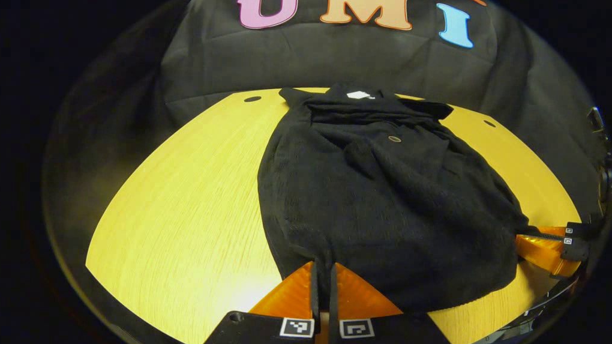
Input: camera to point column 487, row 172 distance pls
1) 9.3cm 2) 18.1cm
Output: 2)
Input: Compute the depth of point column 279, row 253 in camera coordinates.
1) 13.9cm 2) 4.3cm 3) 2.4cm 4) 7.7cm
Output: 1)
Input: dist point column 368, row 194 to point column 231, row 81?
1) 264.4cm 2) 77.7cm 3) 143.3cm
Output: 2)
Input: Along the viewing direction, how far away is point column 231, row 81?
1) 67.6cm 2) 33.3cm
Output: 1)
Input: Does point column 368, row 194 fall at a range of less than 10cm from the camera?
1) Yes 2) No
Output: 2)
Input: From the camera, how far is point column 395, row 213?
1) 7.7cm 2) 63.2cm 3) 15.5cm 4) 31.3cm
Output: 3)
